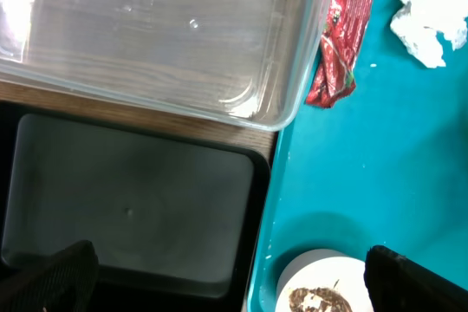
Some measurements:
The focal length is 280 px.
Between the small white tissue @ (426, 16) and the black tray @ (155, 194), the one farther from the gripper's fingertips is the small white tissue.
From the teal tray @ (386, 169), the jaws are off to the left as seen in the photo.
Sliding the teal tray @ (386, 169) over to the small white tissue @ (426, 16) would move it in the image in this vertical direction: up.
